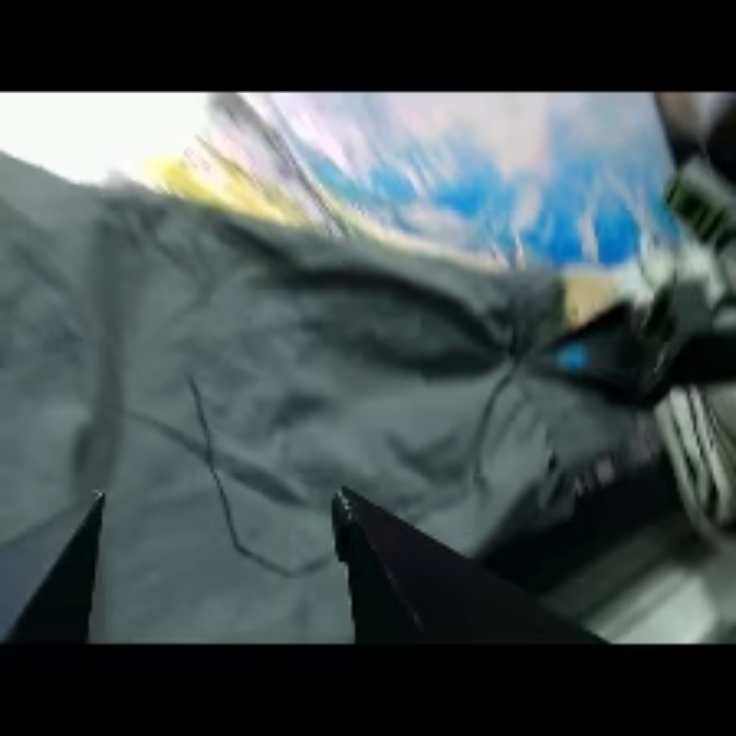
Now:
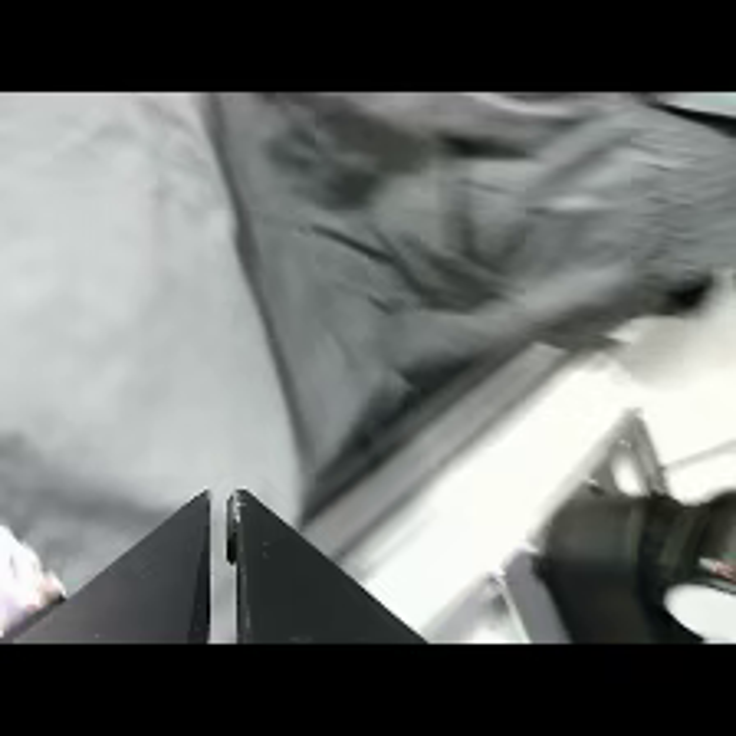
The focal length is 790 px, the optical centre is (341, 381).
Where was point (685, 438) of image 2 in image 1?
out of view
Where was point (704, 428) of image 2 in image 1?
out of view
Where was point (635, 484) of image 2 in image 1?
out of view
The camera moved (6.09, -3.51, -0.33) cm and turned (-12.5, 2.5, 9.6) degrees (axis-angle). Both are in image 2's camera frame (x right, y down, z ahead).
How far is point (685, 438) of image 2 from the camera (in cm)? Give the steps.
Match in image 1: out of view, so can't triangulate
Depth by eye ≈ 65.0 cm
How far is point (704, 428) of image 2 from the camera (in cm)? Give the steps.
Match in image 1: out of view, so can't triangulate
Depth by eye ≈ 66.9 cm
